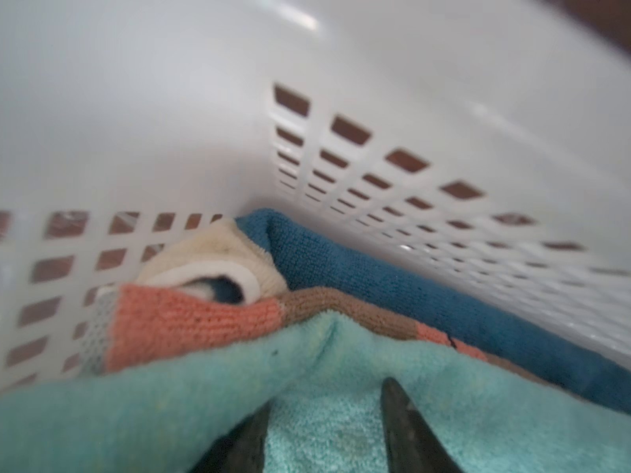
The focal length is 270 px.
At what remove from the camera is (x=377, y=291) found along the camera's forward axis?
141mm

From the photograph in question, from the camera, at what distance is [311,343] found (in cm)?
9.3

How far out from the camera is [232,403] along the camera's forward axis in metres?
0.071

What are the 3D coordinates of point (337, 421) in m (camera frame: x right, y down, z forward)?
(0.008, 0.062, 0.094)

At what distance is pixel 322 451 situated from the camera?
0.092 meters

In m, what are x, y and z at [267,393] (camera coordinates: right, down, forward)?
(-0.014, 0.044, 0.080)

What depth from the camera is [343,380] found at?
0.097 metres

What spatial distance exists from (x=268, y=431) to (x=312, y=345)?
0.034m

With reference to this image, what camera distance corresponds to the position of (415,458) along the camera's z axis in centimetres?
6.1

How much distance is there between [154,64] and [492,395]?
5.91 inches

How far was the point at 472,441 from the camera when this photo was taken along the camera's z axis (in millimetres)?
104

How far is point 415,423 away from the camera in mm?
70

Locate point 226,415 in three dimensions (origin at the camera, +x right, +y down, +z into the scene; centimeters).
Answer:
(-2.3, 4.3, 6.9)

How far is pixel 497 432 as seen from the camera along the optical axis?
10.5 cm
